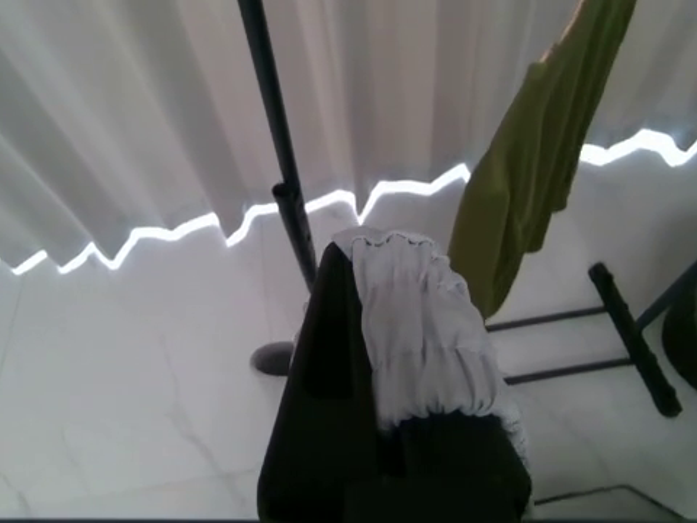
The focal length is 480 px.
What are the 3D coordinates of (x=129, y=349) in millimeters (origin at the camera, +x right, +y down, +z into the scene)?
(-598, 241, 1260)

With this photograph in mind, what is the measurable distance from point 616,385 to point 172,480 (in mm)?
1060

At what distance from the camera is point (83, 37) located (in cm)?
96.4

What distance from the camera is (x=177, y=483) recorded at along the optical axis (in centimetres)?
107.5

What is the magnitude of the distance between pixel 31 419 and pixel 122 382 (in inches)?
9.93

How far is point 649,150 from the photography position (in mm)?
1494

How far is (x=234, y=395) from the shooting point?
3.848 ft

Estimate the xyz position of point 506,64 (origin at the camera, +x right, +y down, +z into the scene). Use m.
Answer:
(0.385, -0.483, 1.182)

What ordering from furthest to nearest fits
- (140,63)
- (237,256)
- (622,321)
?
(237,256)
(622,321)
(140,63)

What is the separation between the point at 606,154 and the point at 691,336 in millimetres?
666

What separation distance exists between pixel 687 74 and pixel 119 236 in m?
1.708

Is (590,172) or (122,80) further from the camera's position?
(590,172)

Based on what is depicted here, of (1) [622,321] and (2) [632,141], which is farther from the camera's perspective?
(2) [632,141]

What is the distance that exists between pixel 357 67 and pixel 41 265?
113.5cm

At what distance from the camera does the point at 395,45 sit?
1.120 metres

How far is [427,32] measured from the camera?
43.53 inches

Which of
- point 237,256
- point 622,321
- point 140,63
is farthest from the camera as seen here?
point 237,256

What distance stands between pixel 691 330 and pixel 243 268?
3.599 feet

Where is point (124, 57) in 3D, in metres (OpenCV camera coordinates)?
(-0.498, -0.454, 1.021)

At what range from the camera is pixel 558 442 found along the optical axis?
1.073m

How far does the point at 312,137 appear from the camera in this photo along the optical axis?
131.8cm

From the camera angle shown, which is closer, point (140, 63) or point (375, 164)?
point (140, 63)

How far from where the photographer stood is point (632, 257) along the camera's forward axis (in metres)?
1.303
